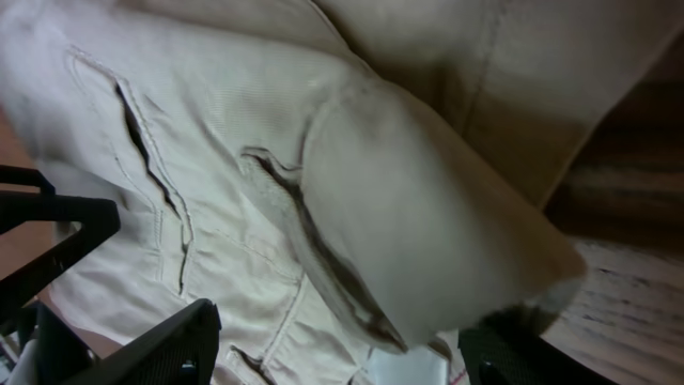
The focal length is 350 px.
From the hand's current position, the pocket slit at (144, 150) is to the left.
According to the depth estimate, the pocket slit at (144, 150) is 14.9cm from the camera.
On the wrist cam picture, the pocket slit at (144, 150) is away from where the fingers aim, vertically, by 2.5cm up.
